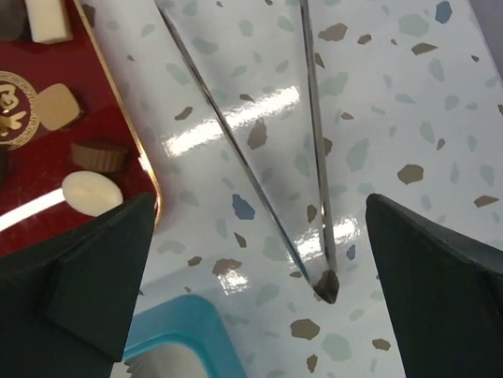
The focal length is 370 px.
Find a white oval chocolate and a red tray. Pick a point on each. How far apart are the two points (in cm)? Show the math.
White oval chocolate: at (92, 195), depth ≈ 23.7 cm
Red tray: at (29, 211), depth ≈ 25.6 cm
Offset in the image plane ≈ 5.5 cm
Depth offset = 25.6 - 23.7 = 1.9 cm
Straight-line distance = √(offset in the image plane² + depth offset²) = √(5.5² + 1.9²) = 5.8 cm
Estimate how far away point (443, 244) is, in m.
0.091
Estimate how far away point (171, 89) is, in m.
0.258
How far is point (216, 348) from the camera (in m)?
0.225
